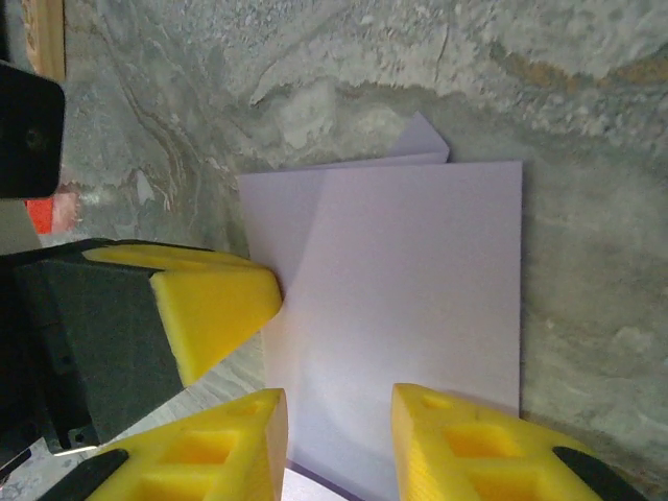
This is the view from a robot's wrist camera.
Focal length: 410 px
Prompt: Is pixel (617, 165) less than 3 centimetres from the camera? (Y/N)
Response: N.

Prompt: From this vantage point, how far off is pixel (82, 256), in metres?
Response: 0.127 metres.

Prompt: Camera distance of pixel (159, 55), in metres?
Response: 0.171 metres.

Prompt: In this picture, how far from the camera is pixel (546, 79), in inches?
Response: 2.8 inches.

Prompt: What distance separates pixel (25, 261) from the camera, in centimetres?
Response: 12.7 centimetres.

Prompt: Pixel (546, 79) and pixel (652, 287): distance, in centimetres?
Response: 4.0 centimetres.

